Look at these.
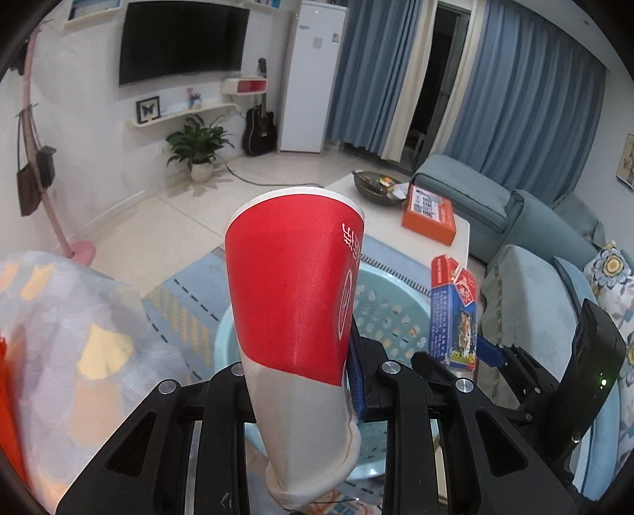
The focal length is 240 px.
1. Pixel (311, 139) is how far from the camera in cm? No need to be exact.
238cm
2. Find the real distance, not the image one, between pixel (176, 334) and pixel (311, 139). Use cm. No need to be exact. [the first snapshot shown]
242cm
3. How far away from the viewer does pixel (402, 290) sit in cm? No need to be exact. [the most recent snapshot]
31cm
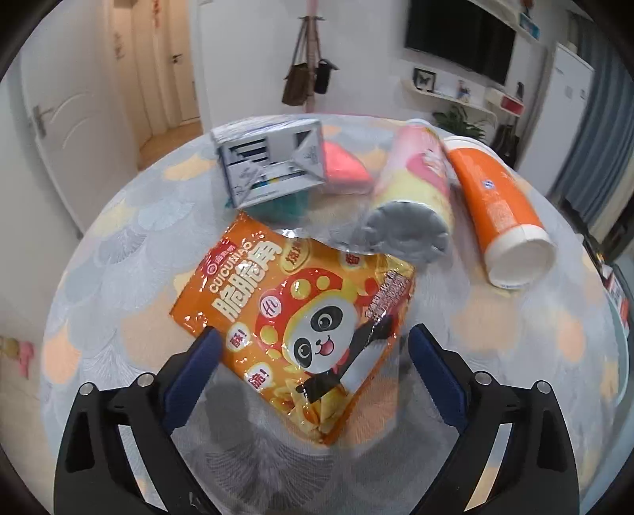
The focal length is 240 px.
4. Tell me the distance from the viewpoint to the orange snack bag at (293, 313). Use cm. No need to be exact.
11cm
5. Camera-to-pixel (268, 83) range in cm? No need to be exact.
126cm
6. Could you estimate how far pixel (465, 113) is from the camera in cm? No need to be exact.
153cm
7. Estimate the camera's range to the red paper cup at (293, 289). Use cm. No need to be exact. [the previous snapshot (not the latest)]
7cm
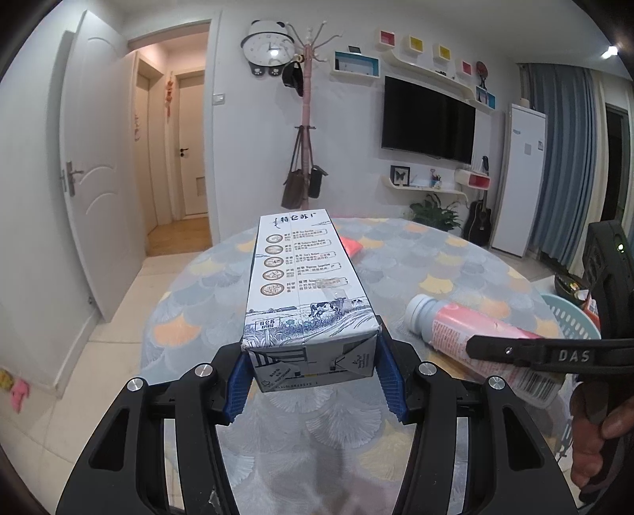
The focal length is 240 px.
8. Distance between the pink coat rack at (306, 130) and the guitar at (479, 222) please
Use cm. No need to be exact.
217cm
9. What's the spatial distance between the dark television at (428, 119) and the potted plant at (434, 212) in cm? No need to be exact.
87cm
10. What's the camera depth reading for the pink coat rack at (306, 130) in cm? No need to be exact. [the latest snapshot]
145cm
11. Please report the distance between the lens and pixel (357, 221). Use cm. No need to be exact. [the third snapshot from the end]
9cm
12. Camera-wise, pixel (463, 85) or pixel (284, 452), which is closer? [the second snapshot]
pixel (284, 452)
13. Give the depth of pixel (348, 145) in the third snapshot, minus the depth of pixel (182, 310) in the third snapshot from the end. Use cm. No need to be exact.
124cm
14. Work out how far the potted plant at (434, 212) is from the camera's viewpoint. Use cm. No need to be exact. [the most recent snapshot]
202cm
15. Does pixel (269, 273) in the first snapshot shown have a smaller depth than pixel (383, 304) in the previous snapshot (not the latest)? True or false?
true
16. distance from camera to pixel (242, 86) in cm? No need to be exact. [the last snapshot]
140cm
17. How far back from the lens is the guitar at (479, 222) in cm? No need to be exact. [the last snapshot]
233cm
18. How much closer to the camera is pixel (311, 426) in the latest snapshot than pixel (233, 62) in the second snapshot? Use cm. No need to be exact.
95cm
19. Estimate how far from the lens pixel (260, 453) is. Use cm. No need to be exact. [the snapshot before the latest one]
8cm
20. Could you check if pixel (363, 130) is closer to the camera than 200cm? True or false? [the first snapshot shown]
false
